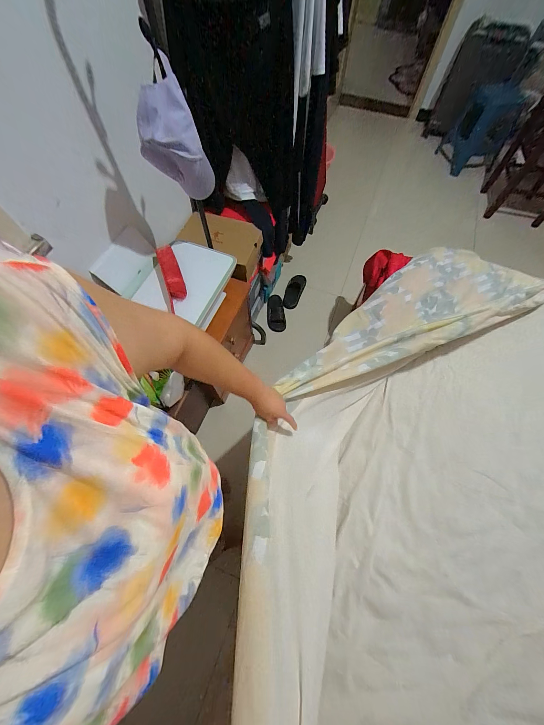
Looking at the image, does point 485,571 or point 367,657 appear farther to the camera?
point 485,571

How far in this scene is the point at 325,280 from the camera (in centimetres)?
175.7

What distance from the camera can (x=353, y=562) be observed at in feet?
2.32

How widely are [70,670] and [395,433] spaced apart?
849mm

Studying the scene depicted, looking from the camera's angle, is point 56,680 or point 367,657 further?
point 367,657

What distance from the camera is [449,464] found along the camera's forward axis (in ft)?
2.66

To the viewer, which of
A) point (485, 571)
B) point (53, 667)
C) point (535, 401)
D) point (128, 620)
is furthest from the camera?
point (535, 401)

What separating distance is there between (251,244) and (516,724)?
5.109 ft

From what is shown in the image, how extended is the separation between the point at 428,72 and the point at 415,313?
2.16 metres

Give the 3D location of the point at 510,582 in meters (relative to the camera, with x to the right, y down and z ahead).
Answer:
(0.624, 0.576, 0.693)

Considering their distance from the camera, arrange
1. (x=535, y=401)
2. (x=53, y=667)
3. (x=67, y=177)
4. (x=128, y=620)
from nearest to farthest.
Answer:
(x=53, y=667), (x=128, y=620), (x=67, y=177), (x=535, y=401)

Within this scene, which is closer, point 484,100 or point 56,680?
point 56,680

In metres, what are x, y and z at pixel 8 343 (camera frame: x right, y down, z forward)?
(-0.168, -0.012, 0.168)

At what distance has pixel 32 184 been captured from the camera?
75.9cm

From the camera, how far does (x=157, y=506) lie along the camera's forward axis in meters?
0.25

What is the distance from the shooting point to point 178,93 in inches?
24.65

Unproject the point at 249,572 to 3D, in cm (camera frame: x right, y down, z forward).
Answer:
(-3.5, 32.8, 41.3)

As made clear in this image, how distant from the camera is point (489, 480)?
78.5cm

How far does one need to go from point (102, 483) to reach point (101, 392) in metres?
0.07

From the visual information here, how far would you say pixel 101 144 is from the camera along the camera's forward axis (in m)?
0.76

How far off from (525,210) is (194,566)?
265.8cm

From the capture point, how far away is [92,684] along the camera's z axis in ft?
0.66

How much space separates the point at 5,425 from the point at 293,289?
160.0cm
